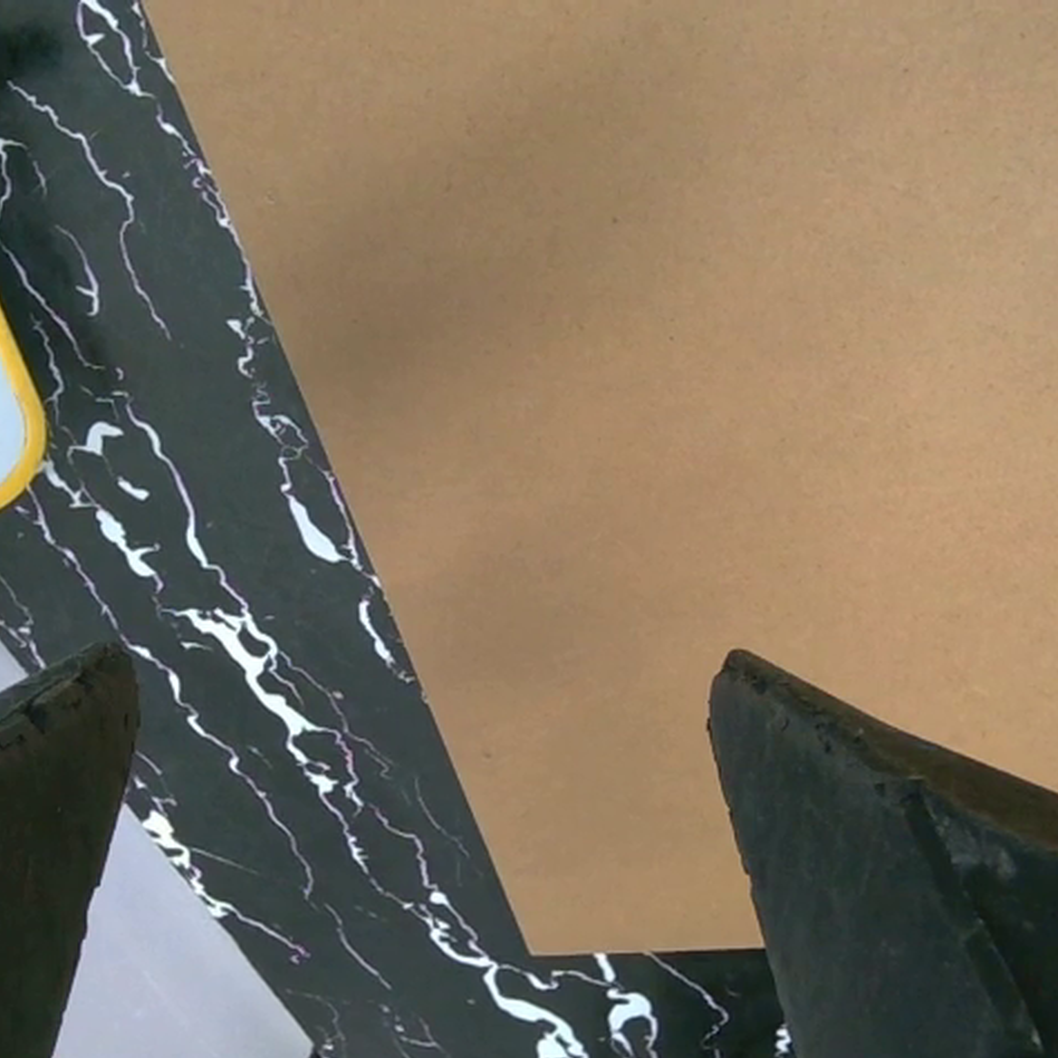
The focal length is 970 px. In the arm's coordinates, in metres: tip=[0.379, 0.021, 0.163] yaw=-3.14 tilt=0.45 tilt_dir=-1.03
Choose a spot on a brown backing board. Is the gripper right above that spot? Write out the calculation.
Brown backing board: pixel (838, 322)
Where the gripper would land: (548, 375)
Offset right in the picture ≈ 0.073 m
Offset up in the picture ≈ 0.020 m
Picture right, in the arm's axes = (cos(yaw), sin(yaw)) = (cos(-3.14), sin(-3.14)) = (-1.000, -0.002)
Picture up, in the arm's axes = (-sin(yaw), cos(yaw)) = (0.002, -1.000)
Move = offset right × picture right + offset up × picture up = 0.073 × (-1.000, -0.002) + 0.020 × (0.002, -1.000) = (-0.073, -0.020) m
Target = tip + move = (0.379, 0.021) + (-0.073, -0.020) = (0.306, 0.001) m
Distance to move = √((-0.073)² + (-0.020)²) = 0.076 m
Lined up (within 0.02 m)? 0.076 ≥ 0.02, so no
